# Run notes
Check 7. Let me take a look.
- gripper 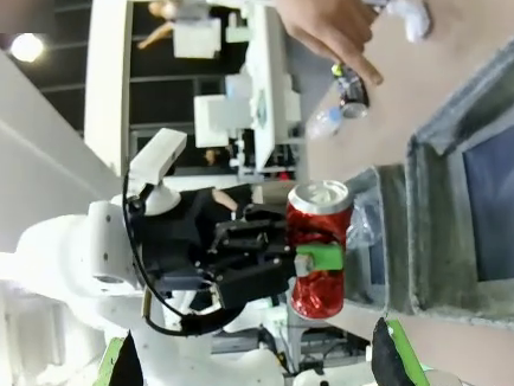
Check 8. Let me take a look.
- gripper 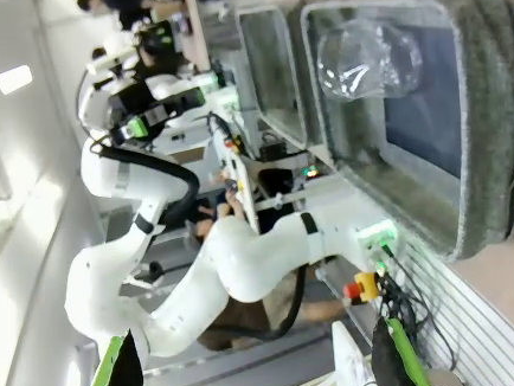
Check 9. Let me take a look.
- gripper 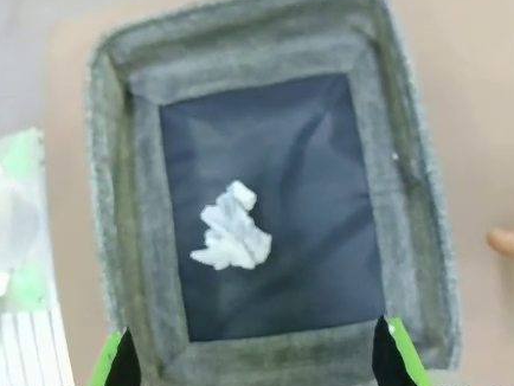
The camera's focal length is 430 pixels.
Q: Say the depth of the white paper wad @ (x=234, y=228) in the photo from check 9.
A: The depth is 33.0 cm.
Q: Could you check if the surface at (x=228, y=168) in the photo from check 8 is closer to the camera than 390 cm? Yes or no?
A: yes
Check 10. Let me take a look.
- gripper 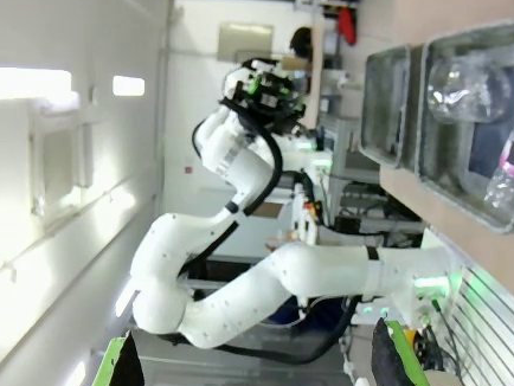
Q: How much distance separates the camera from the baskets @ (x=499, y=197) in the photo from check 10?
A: Around 50.8 cm.
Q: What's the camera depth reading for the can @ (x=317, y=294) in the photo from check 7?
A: Somewhere near 37.6 cm.
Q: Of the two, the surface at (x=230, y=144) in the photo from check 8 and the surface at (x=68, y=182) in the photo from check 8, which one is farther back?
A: Farther: the surface at (x=68, y=182) in the photo from check 8
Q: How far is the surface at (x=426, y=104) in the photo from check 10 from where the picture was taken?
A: Around 61.3 cm.
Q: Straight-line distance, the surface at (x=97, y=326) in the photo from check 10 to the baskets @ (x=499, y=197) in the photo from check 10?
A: Best guess: 419.2 cm.
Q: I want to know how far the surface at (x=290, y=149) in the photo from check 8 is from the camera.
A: I'd estimate 249.2 cm.
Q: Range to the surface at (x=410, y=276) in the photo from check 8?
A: The depth is 89.9 cm.
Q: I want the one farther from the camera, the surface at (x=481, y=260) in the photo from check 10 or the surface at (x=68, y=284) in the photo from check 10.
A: Farther: the surface at (x=68, y=284) in the photo from check 10
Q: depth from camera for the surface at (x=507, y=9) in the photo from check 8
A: It's 27.3 cm away.
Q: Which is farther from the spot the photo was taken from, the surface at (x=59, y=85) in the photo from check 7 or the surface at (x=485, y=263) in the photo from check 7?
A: The surface at (x=59, y=85) in the photo from check 7 is deeper.
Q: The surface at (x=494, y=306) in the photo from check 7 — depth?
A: 41.6 cm, roughly.
